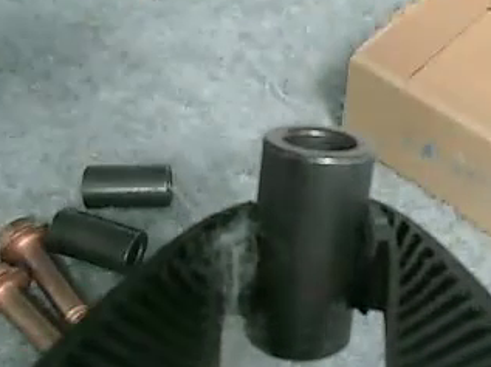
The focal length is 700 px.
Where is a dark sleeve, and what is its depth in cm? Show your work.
Location: (312, 236)
Opposite edges: (293, 360), (325, 127)
Span in pixels = √((325 − 293)² + (360 − 127)²) = 235 px
True span ≈ 3.9 cm
Distance = focal length × true span / span in pixels = 700 × 3.9 / 235 = 11.6 cm
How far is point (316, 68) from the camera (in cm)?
36.9
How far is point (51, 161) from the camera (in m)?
0.306
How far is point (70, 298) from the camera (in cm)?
25.2
